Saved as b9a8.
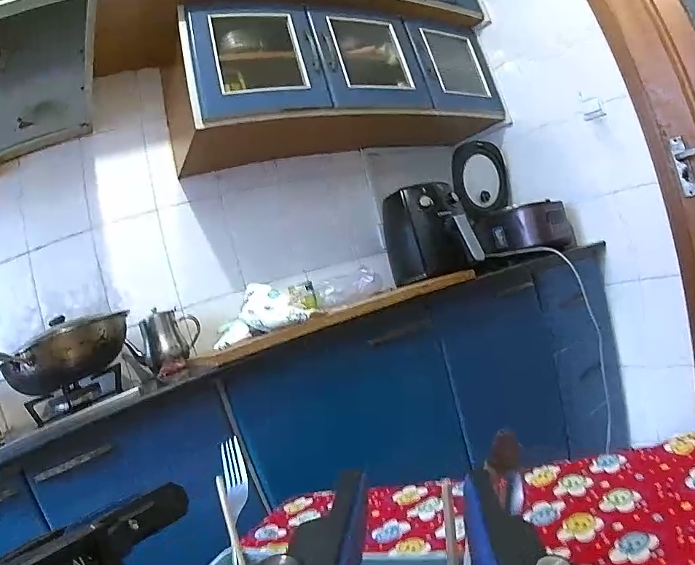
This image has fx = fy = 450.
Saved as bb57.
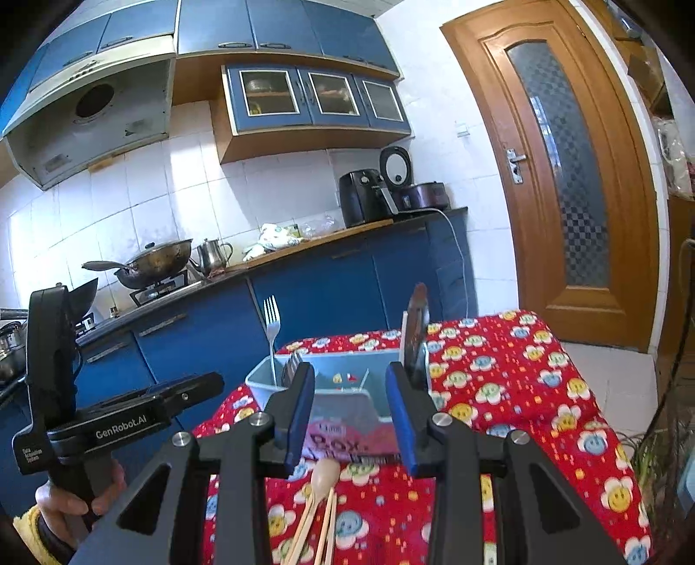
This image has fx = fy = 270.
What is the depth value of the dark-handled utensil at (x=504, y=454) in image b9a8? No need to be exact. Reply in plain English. The camera sees the dark-handled utensil at (x=504, y=454) in image b9a8 at a depth of 18 centimetres.
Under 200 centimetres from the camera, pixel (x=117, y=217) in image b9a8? yes
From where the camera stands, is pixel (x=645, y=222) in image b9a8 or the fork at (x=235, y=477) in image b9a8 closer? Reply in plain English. Comparing how far pixel (x=645, y=222) in image b9a8 and the fork at (x=235, y=477) in image b9a8 are from the camera, the nearer is the fork at (x=235, y=477) in image b9a8.
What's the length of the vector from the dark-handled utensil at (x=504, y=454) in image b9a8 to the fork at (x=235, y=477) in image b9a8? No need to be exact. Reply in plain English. Between the dark-handled utensil at (x=504, y=454) in image b9a8 and the fork at (x=235, y=477) in image b9a8, the distance is 19 centimetres.
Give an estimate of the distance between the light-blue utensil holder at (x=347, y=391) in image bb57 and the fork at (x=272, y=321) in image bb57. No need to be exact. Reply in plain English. The distance from the light-blue utensil holder at (x=347, y=391) in image bb57 to the fork at (x=272, y=321) in image bb57 is 16 centimetres.
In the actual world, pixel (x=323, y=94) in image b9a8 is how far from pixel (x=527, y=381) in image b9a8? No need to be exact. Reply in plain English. As the crow flies, pixel (x=323, y=94) in image b9a8 to pixel (x=527, y=381) in image b9a8 is 94 centimetres.
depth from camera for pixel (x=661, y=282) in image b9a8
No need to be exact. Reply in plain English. From the look of it, pixel (x=661, y=282) in image b9a8 is 115 centimetres from the camera.
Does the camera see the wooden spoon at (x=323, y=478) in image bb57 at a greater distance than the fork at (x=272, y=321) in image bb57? no
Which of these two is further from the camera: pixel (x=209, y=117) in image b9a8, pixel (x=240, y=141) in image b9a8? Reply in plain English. Of pixel (x=209, y=117) in image b9a8 and pixel (x=240, y=141) in image b9a8, the camera is farther from pixel (x=240, y=141) in image b9a8.
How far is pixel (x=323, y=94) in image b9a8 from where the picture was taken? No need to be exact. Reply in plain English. The estimated depth of pixel (x=323, y=94) in image b9a8 from the camera is 114 centimetres.
